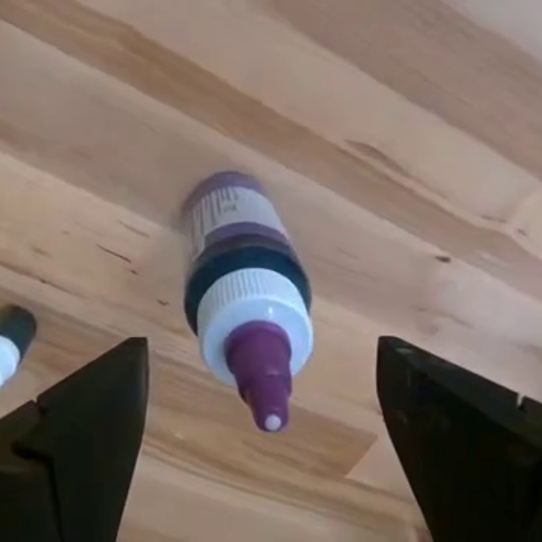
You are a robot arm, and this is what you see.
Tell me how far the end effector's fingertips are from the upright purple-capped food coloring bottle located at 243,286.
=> roughly 1.7 centimetres
